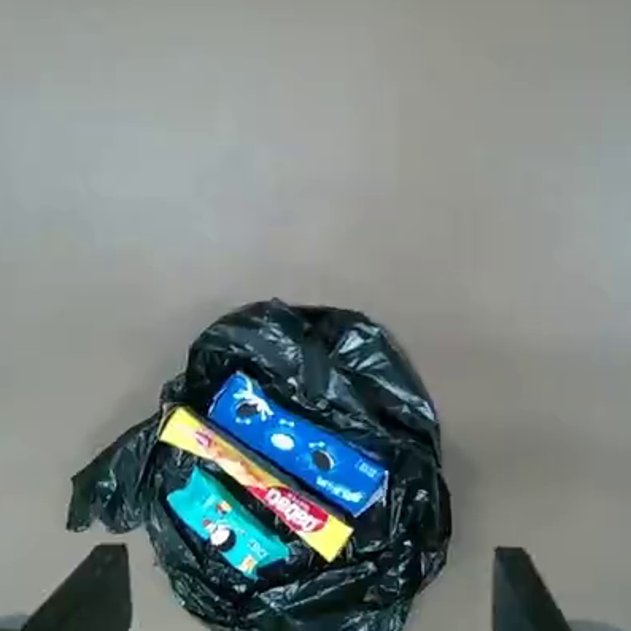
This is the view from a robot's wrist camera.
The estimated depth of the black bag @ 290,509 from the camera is 56.6 centimeters.
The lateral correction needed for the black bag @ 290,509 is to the left.
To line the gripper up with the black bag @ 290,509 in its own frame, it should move 5.1 centimeters left and 14.0 centimeters down.
